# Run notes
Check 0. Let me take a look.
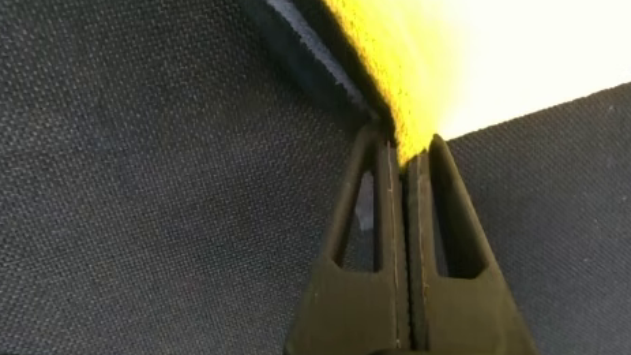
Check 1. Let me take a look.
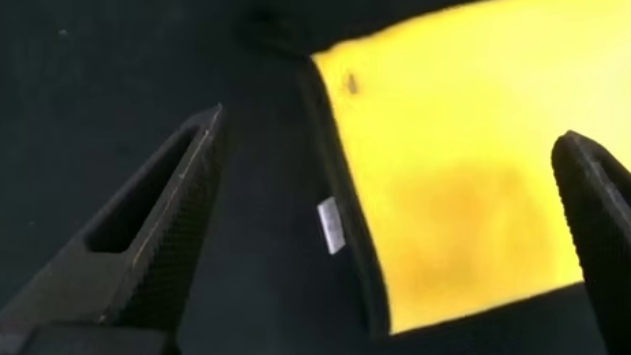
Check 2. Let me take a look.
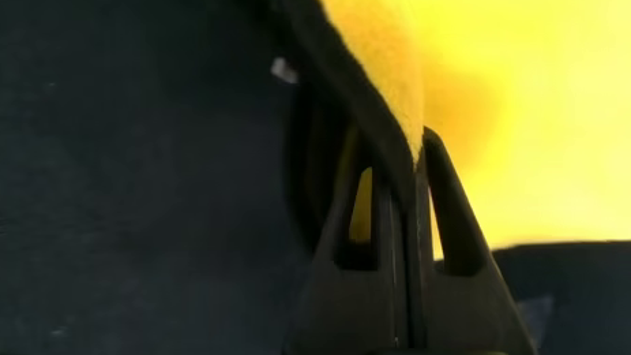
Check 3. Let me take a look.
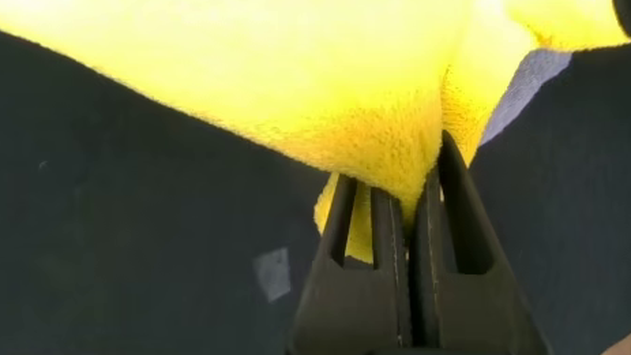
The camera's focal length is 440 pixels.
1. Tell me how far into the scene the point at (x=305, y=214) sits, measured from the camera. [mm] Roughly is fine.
275
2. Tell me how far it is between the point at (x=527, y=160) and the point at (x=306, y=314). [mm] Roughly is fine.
270
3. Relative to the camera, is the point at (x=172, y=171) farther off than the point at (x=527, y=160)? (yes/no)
no
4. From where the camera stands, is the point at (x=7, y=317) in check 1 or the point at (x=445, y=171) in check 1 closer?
point at (x=7, y=317) in check 1
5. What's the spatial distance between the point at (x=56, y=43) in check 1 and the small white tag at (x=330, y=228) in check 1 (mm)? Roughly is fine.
154
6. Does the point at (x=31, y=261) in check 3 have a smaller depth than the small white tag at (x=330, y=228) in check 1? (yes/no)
no
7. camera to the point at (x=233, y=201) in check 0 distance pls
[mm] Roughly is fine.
143
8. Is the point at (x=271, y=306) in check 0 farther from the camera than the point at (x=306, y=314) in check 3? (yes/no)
yes
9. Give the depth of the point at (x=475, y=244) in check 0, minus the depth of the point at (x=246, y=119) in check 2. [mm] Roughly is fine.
-67
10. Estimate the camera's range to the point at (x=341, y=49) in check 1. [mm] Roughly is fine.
190
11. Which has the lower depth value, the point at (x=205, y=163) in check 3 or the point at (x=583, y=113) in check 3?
point at (x=205, y=163) in check 3
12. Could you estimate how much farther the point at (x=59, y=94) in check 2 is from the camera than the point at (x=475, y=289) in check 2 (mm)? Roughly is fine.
68
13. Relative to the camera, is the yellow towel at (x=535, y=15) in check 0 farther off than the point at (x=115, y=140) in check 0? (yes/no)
yes
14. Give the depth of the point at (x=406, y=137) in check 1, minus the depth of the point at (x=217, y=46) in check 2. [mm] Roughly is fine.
28
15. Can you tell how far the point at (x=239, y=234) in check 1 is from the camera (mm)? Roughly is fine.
211
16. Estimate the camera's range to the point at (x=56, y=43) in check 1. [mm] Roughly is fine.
211
